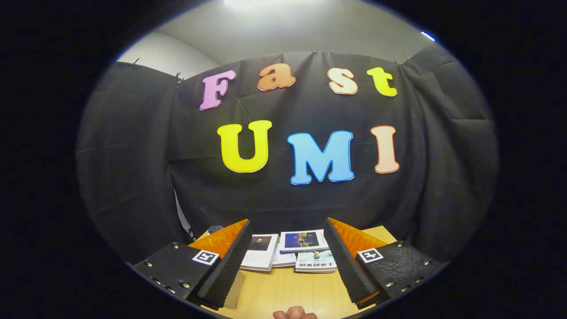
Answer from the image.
I'd like the distance from the camera to pixel (383, 206).
Roughly 752 mm
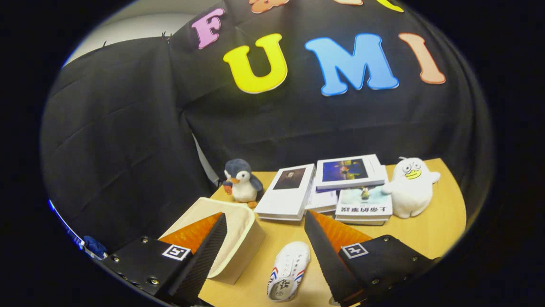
I'd like the distance from the camera to the cream storage box at (231, 242).
Roughly 425 mm
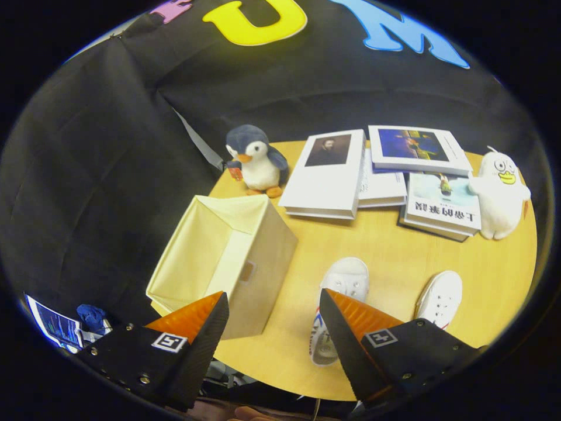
I'd like the distance from the camera to pixel (298, 169).
Roughly 468 mm
